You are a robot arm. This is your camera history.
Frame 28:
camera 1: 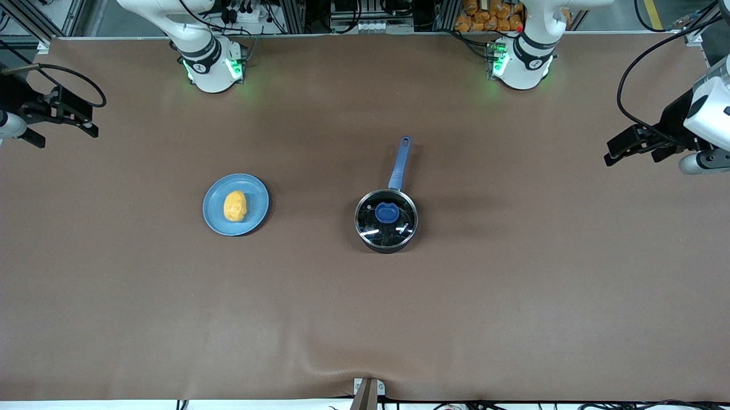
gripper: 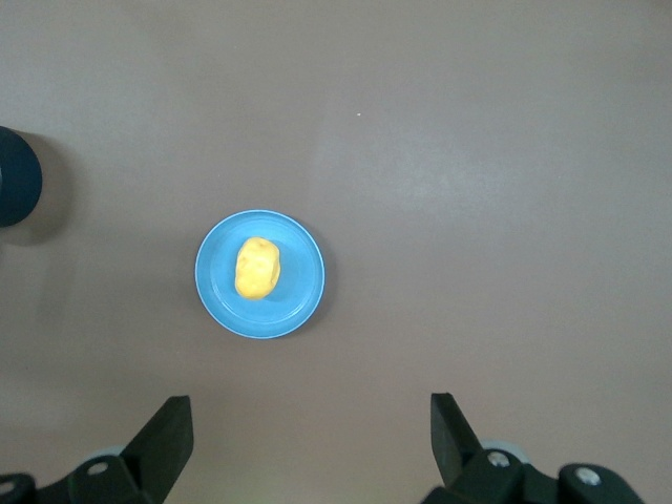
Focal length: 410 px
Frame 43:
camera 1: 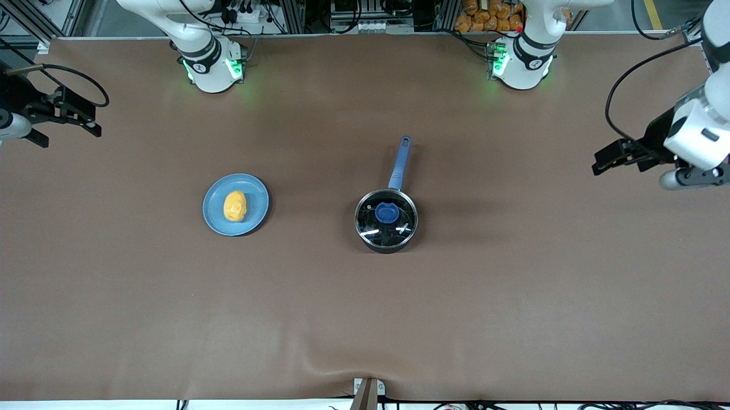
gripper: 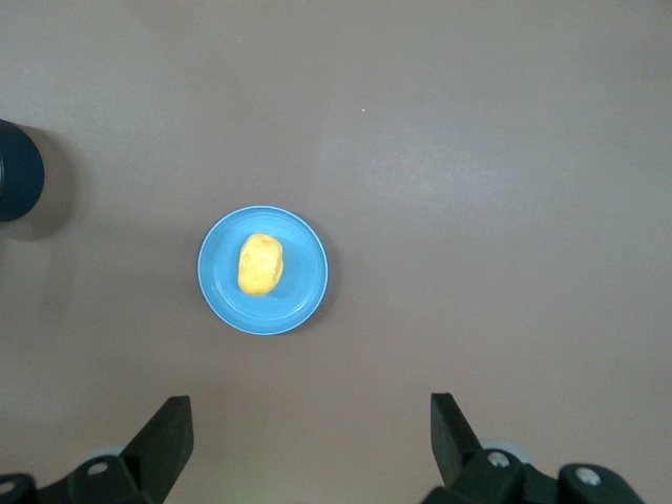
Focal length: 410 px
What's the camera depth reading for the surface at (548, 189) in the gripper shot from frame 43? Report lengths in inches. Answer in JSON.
{"estimate_in": 23.7}
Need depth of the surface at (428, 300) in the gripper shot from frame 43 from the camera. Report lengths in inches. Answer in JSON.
{"estimate_in": 24.9}
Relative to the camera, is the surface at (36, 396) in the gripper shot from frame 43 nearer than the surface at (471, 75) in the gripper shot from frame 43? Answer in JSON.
{"estimate": false}
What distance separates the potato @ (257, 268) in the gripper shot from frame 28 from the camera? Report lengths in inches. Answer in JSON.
{"estimate_in": 22.8}
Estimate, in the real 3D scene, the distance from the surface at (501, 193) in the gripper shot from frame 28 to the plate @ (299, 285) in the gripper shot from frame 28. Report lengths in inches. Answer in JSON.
{"estimate_in": 13.2}
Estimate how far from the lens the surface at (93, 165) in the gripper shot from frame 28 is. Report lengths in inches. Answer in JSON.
{"estimate_in": 24.8}
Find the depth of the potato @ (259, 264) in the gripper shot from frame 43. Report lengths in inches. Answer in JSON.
{"estimate_in": 22.7}
